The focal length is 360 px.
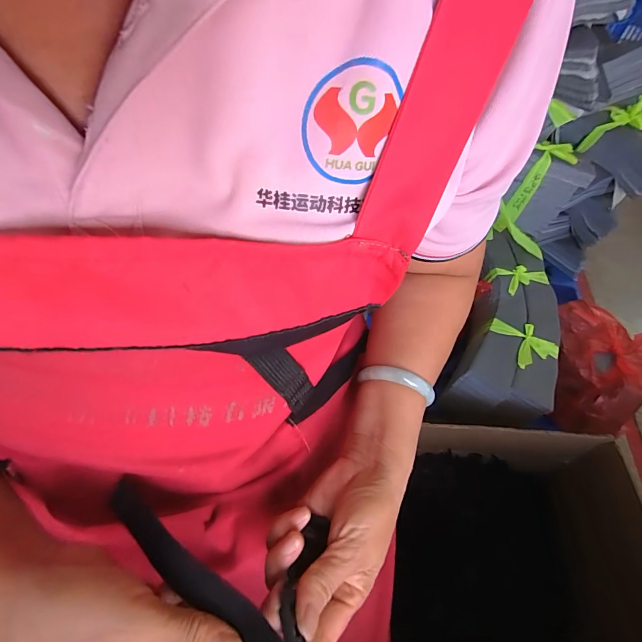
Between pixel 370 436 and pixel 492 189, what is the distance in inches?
7.71

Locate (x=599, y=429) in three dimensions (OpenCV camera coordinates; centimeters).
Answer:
(66.3, 26.0, 83.5)

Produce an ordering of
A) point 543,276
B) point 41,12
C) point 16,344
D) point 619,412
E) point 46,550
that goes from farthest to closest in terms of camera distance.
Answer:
point 543,276, point 619,412, point 46,550, point 16,344, point 41,12

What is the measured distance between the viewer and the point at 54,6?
13.0cm

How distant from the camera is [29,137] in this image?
0.466 feet

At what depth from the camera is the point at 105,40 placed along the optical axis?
0.14 meters

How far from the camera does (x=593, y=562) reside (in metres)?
0.74

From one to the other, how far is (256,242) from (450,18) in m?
0.11

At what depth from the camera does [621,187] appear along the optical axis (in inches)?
41.61

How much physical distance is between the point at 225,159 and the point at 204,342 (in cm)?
8.2

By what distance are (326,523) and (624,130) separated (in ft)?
4.42

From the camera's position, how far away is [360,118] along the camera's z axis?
0.507 feet

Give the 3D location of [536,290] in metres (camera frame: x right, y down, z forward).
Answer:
(0.574, -0.078, 0.962)

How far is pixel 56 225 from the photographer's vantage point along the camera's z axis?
157mm

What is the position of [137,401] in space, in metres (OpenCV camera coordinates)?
(-0.112, 0.050, 0.220)

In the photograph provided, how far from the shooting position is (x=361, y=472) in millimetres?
262

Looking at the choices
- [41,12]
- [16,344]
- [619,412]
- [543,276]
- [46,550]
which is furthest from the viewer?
[543,276]

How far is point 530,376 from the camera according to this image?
826mm

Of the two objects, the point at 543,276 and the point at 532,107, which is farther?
the point at 543,276

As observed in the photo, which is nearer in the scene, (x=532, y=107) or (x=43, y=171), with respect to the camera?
(x=43, y=171)

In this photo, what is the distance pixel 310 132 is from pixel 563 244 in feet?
4.51

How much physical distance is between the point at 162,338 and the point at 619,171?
1302 mm
